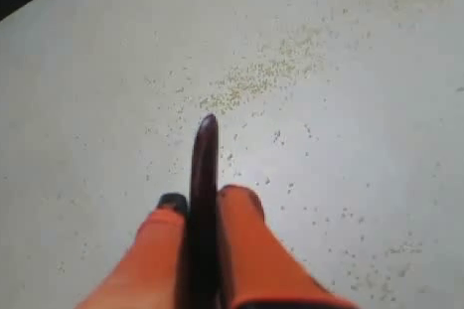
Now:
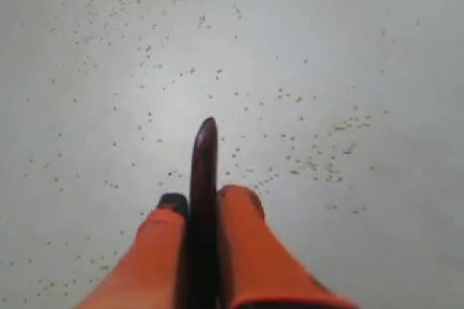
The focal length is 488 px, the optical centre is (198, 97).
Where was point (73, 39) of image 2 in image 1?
[165, 141]
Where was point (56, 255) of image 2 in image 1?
out of view
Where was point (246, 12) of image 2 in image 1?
[317, 130]
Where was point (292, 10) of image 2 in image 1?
[358, 133]
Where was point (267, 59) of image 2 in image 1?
[335, 176]
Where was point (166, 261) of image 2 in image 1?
on the gripper
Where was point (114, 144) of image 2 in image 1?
hidden
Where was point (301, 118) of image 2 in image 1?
[365, 235]
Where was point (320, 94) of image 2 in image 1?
[382, 214]
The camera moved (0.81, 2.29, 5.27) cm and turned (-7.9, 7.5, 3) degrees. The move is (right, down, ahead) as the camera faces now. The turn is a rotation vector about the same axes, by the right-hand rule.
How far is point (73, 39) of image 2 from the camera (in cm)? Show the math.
Same point in image 1: (165, 141)
Lens distortion: small
Corrected for the turn = (165, 141) rotated by (7.9, -7.5, -3) degrees = (101, 77)
Parallax in y = 77 - 39 = 38 px
Pixels from centre = 77 - 97 = -20 px
Depth = (focal length * move down - pixels from centre * move ahead) / parallax = (488 * 2.29 - (-20) * 5.27) / 38 = (1117.52 - (-105.4)) / 38 = 1222.92 / 38 = 32.2 cm
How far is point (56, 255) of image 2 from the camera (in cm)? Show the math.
Same point in image 1: out of view, so can't triangulate
Depth ≈ 24.2 cm
